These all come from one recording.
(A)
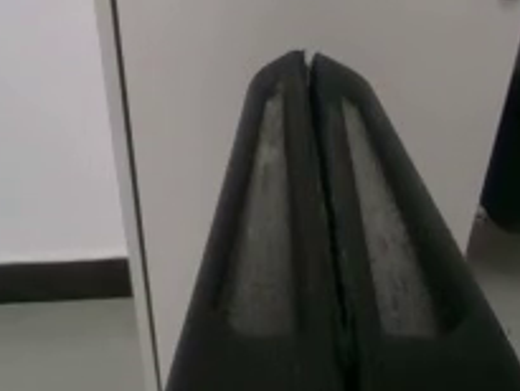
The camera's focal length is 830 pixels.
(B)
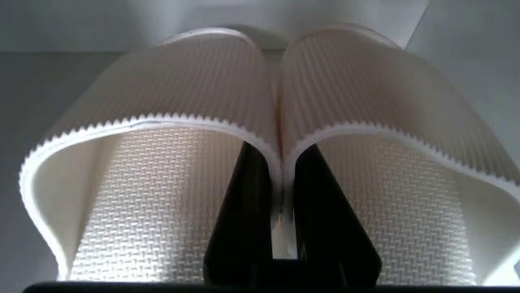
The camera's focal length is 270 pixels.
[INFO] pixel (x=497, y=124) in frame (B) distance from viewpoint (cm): 21
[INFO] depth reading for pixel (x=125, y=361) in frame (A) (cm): 97
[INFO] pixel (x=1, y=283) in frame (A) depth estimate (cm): 99
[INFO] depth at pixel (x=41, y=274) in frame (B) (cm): 17
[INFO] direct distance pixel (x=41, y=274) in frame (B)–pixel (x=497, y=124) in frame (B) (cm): 35
